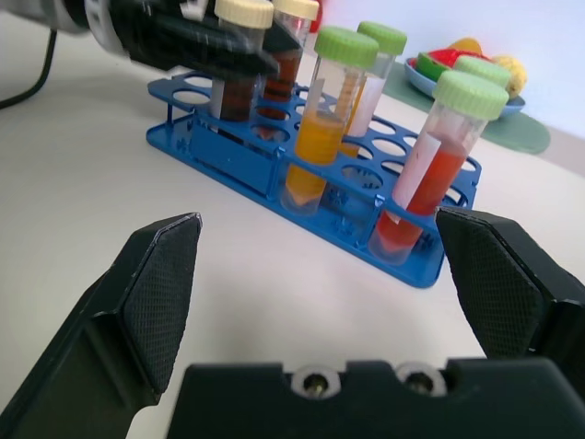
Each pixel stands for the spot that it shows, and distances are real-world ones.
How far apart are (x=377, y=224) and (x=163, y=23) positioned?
0.17 metres

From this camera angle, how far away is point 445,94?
0.585 feet

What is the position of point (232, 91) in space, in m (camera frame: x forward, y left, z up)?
(0.231, 0.038, 0.082)

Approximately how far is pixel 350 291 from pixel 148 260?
15.8 centimetres

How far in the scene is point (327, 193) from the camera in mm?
272

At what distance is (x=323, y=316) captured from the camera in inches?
7.57

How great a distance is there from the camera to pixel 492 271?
0.251 ft

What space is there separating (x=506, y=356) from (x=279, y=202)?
0.634ft

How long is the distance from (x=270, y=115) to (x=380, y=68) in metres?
0.09

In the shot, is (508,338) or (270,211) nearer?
(508,338)

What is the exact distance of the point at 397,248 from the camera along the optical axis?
8.93 inches

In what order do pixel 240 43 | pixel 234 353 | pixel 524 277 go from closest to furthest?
pixel 524 277, pixel 234 353, pixel 240 43

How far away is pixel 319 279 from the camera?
0.699 feet

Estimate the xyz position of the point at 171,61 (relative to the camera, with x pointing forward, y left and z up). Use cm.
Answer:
(21.2, 7.1, 9.3)

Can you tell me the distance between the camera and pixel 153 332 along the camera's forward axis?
0.230 feet

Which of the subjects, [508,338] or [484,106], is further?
[484,106]

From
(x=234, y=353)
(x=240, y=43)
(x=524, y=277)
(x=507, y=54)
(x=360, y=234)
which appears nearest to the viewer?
(x=524, y=277)

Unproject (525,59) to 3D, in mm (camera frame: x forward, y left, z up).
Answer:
(598, -386, 265)

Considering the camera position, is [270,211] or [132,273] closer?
[132,273]

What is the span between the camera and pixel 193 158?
0.27m

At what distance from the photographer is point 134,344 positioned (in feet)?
0.21

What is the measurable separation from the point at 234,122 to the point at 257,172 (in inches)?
1.46

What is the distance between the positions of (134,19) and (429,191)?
0.623 ft
